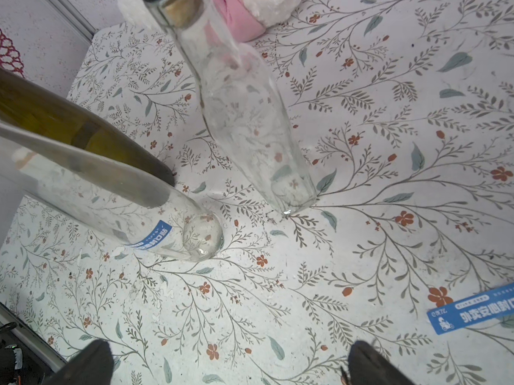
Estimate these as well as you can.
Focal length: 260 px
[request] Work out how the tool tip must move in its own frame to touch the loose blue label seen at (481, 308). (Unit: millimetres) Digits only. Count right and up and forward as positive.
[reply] 226, -87, 108
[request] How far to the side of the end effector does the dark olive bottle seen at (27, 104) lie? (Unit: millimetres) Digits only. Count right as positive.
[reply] -208
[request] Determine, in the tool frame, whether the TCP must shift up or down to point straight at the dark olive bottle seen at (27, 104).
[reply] up
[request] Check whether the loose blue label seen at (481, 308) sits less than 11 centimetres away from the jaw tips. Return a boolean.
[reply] false
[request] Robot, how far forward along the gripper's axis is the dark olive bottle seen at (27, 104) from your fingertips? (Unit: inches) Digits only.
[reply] 8.3
